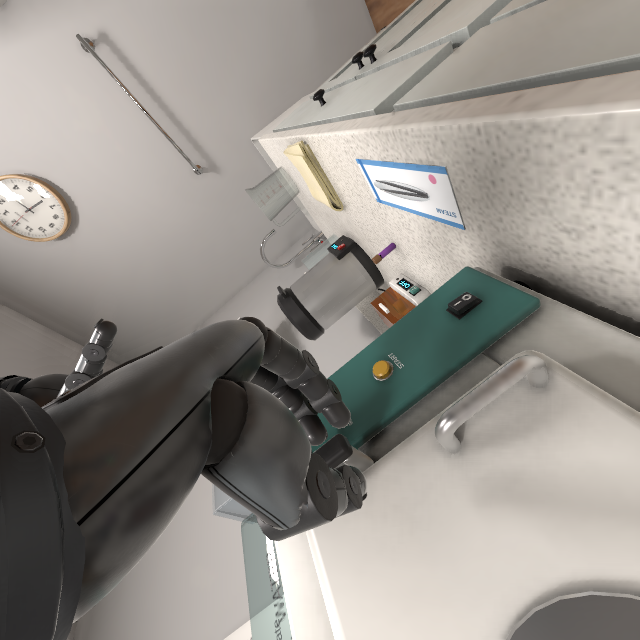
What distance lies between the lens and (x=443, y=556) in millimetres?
148

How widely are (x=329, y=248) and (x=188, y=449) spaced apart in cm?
82.9

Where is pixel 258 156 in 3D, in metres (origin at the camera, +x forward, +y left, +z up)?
(1.585, 0.343, 0.911)

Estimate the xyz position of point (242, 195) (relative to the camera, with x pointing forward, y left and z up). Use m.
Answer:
(1.654, 0.451, 0.724)

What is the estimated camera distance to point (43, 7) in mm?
1100

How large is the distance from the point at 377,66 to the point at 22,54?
1.524m

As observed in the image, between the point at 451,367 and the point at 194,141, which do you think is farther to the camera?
the point at 194,141

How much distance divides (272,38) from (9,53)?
42.14 inches

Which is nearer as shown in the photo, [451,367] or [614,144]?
[614,144]

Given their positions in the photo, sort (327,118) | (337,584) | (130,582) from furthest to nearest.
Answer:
(130,582) → (327,118) → (337,584)

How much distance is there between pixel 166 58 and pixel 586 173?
1772mm

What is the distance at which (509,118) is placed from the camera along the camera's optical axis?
0.597 ft

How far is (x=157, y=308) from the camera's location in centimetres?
181.1

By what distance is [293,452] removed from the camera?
0.292ft

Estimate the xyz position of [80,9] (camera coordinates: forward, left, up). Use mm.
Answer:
(1131, 952, 1235)

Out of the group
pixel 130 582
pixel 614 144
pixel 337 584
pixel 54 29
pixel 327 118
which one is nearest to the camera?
pixel 614 144

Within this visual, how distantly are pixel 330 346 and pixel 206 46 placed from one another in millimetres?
1479

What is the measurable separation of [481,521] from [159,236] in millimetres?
1866

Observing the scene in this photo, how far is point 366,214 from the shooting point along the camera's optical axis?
556 millimetres

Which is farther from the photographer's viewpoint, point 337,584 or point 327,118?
point 327,118

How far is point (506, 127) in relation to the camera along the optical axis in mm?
186

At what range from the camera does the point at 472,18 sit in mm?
391

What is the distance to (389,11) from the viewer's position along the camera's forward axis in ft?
4.375
